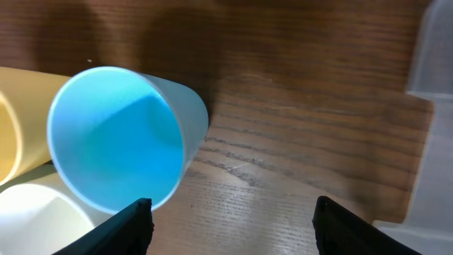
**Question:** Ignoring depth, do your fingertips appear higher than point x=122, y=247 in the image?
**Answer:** Yes.

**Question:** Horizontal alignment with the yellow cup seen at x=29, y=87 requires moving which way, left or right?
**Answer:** In the photo, the yellow cup seen at x=29, y=87 is found to the left of the gripper.

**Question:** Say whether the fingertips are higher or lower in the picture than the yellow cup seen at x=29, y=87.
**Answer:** The fingertips are lower in the picture.

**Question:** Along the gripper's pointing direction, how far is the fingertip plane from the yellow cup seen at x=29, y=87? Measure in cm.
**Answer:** The remaining forward travel before the fingers are even with the yellow cup seen at x=29, y=87 is 6.0 centimeters.

